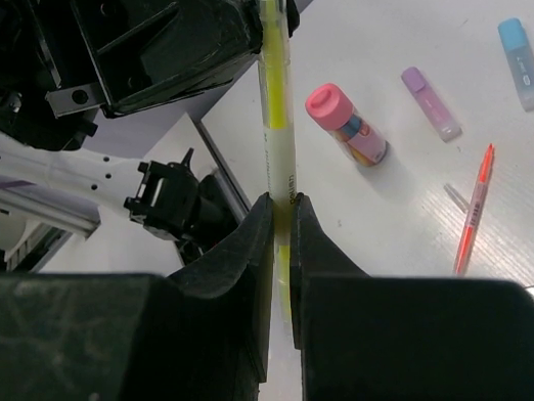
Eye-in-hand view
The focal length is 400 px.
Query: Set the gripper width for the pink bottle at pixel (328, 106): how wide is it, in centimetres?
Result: 3.6 cm
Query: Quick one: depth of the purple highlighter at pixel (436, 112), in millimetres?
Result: 462 mm
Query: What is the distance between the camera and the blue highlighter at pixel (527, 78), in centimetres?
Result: 41.7 cm
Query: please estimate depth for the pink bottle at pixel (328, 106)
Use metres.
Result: 0.408 m
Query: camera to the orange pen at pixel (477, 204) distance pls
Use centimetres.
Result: 39.3 cm
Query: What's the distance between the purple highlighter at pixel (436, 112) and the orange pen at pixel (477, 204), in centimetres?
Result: 12.1 cm
